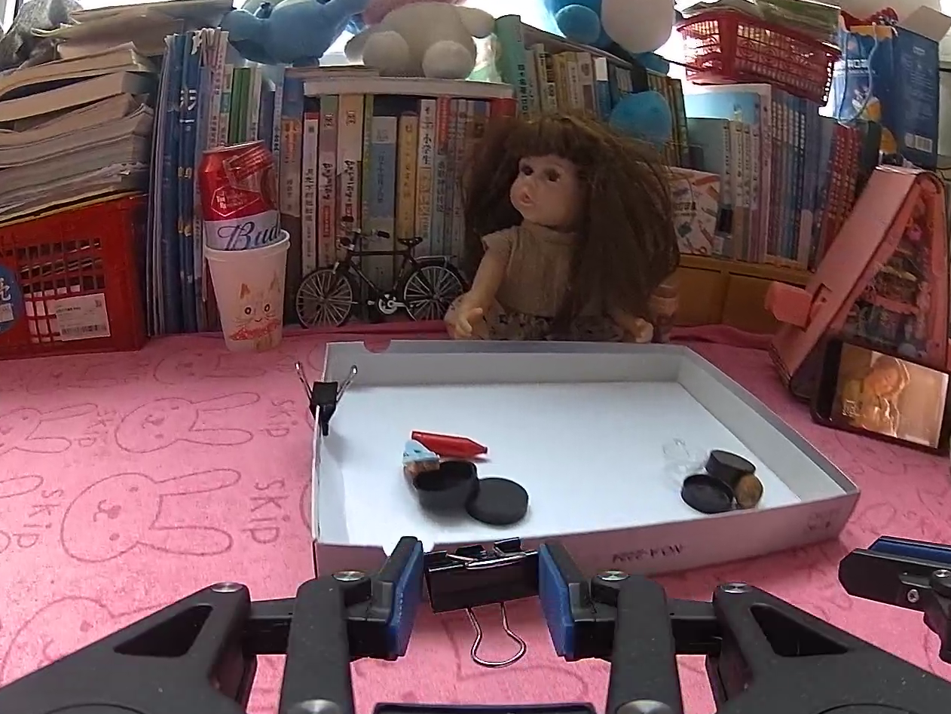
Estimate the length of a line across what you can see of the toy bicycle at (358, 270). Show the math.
Physical size ≈ 14.6 cm
Endpoints: (308, 274), (452, 265)
Size in pixels = √((452 - 308)² + (274 - 265)²) = 144 px
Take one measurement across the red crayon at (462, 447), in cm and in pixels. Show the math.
Physical size ≈ 4.2 cm
Endpoints: (417, 442), (487, 451)
Size in pixels = √((487 - 417)² + (451 - 442)²) = 71 px
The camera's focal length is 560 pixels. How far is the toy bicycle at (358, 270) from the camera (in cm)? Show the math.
Depth = focal length · physical size / size in pixels = 560 · 14.6 / 144 = 56.8 cm
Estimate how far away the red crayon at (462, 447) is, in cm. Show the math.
Depth = focal length · physical size / size in pixels = 560 · 4.2 / 71 = 33.1 cm
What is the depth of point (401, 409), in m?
0.390
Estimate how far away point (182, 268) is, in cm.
47.7
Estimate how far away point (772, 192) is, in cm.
60.8
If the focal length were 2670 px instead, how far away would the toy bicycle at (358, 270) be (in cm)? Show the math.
Depth = focal length · physical size / size in pixels = 2670 · 14.6 / 144 = 270.7 cm
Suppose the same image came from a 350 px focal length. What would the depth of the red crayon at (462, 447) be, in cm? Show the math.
Depth = focal length · physical size / size in pixels = 350 · 4.2 / 71 = 20.7 cm
